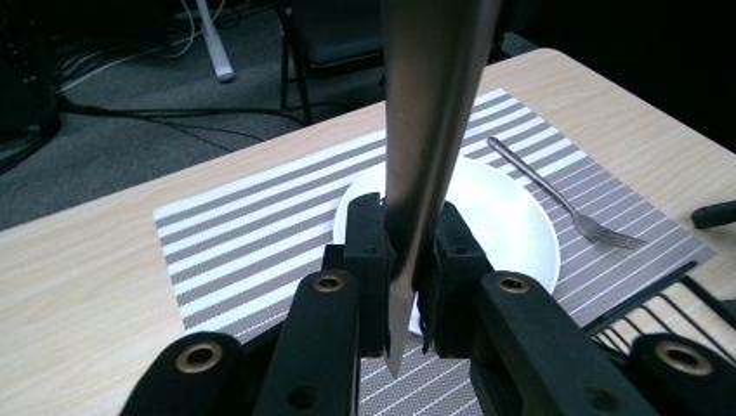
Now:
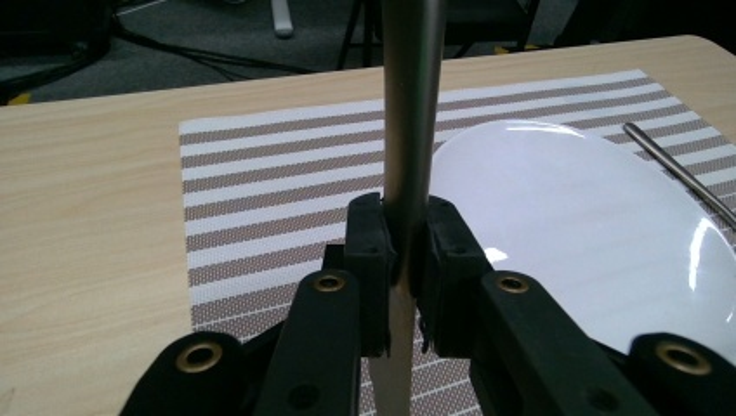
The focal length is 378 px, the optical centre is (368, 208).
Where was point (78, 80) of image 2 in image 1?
[37, 162]
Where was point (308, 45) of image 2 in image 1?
[251, 85]
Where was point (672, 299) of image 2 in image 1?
[514, 265]
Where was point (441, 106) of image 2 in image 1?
[349, 154]
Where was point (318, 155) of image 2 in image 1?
[261, 214]
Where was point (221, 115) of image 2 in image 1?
[183, 198]
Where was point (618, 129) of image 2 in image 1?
[483, 143]
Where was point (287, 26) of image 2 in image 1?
[227, 71]
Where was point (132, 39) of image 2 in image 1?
[82, 111]
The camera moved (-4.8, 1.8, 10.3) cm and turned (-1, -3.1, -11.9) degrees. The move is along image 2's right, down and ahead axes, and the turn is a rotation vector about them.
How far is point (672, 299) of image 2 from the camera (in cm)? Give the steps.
Same point in image 1: (514, 265)
Lens distortion: small
Corrected for the turn = (514, 265) rotated by (1, 3.1, 11.9) degrees = (523, 291)
Parallax in x = 523 - 672 = -149 px
Pixels from centre = 523 - 368 = 155 px
Depth = (focal length · move right - pixels from centre · move ahead) / parallax = (378 · (-4.8) - 155 · 10.3) / (-149) = (-1814.4 - 1596.5) / (-149) = -3410.9 / (-149) = 22.9 cm
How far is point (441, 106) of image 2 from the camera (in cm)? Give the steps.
Same point in image 1: (349, 154)
Lens distortion: small
Corrected for the turn = (349, 154) rotated by (1, 3.1, 11.9) degrees = (382, 147)
Parallax in x = 382 - 441 = -59 px
Pixels from centre = 382 - 368 = 14 px
Depth = (focal length · move right - pixels from centre · move ahead) / parallax = (378 · (-4.8) - 14 · 10.3) / (-59) = (-1814.4 - 144.2) / (-59) = -1958.6 / (-59) = 33.2 cm
